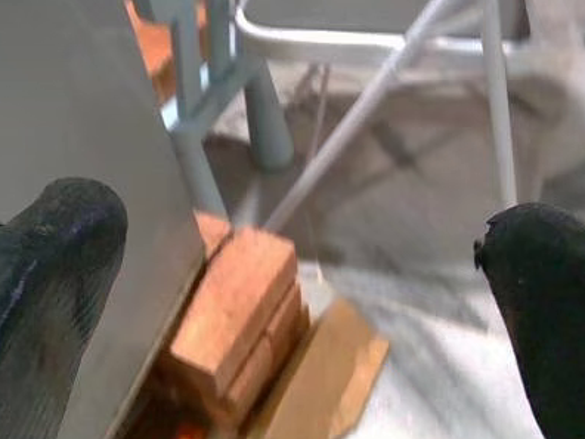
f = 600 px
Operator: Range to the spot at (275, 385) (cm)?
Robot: Somewhere near 78.9 centimetres.
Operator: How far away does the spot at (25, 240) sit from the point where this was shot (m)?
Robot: About 0.073 metres.
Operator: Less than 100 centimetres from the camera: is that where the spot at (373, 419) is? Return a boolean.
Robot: True
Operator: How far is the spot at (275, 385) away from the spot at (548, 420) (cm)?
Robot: Somewhere around 72.9 centimetres.
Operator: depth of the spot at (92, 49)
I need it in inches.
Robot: Looks like 18.2 inches.
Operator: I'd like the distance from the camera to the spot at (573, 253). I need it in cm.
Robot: It's 8.2 centimetres away.
